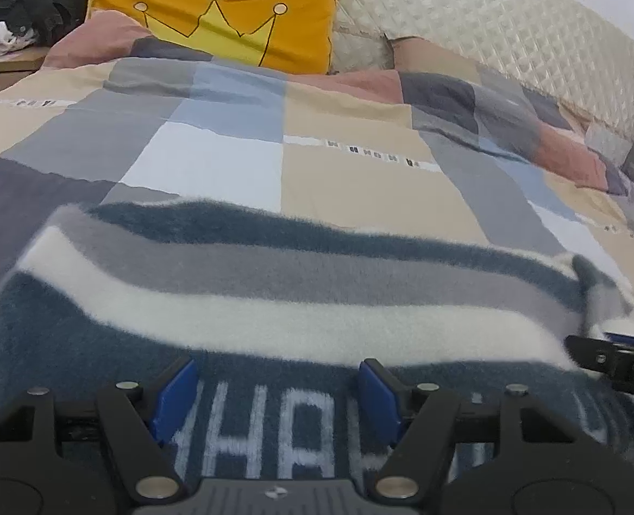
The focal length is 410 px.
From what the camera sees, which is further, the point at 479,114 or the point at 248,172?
the point at 479,114

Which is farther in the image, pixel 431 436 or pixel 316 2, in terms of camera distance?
pixel 316 2

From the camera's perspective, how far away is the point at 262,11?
84.5 centimetres

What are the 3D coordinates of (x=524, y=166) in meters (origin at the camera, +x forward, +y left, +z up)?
(0.794, -0.452, 0.197)

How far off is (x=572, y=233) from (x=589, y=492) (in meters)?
0.656

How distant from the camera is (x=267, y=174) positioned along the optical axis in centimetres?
45.6

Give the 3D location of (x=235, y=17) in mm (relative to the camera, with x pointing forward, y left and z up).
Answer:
(836, 179, 571)

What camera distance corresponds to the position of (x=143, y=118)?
20.58 inches

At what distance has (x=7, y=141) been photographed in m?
0.393

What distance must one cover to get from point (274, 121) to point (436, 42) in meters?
0.695

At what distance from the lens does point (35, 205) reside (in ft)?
1.028

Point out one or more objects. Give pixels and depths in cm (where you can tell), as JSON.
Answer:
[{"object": "quilted headboard", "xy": [497, 25], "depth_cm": 97.8}, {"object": "fuzzy sweater", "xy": [257, 278]}, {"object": "yellow crown pillow", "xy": [219, 12], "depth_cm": 83.0}]

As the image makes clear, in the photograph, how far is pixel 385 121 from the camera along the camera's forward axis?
72.3cm

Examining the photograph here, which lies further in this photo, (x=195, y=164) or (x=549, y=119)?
(x=549, y=119)

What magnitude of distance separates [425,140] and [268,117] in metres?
0.280

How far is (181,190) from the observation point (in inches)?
15.38

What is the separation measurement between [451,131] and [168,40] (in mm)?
656

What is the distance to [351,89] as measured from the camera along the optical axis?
0.787 meters
